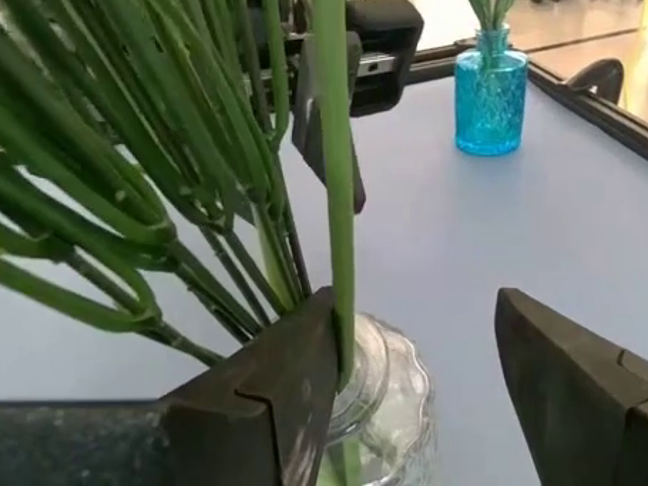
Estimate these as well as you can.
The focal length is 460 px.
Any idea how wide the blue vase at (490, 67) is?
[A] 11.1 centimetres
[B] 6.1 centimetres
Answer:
[B]
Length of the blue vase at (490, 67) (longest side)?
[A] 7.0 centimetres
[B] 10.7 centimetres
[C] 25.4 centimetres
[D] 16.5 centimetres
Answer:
[B]
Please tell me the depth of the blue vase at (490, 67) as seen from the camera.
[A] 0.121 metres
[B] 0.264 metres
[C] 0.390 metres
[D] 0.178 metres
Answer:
[C]
